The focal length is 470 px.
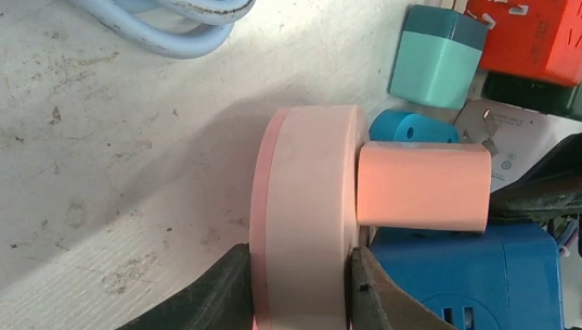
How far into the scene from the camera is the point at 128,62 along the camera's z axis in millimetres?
153

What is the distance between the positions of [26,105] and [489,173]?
0.453 ft

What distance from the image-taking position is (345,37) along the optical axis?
211 millimetres

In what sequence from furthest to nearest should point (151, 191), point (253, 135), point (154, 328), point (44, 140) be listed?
point (253, 135) > point (151, 191) > point (44, 140) > point (154, 328)

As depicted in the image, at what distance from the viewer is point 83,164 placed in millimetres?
153

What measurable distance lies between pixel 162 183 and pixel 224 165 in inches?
1.06

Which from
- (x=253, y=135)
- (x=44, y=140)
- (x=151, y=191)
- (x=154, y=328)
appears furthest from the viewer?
(x=253, y=135)

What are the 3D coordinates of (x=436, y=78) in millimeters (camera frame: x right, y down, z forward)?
(70, -41, 225)

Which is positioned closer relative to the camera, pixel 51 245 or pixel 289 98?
pixel 51 245

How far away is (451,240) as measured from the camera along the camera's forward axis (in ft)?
0.52

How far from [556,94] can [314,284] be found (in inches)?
8.56

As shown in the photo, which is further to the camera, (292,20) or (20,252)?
(292,20)

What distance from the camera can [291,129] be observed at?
148mm

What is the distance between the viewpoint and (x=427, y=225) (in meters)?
0.15

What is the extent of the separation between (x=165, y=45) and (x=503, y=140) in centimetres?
20.3

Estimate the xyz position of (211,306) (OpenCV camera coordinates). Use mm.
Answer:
(-16, 28, 93)

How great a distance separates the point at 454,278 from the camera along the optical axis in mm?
151

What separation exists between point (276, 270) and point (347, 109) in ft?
0.19

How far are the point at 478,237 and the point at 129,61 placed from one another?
128 mm

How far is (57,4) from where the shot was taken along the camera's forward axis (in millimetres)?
136

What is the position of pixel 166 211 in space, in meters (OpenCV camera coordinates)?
(-0.046, 0.017, 0.177)

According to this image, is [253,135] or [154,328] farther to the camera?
[253,135]

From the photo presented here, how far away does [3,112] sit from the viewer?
13.5 cm
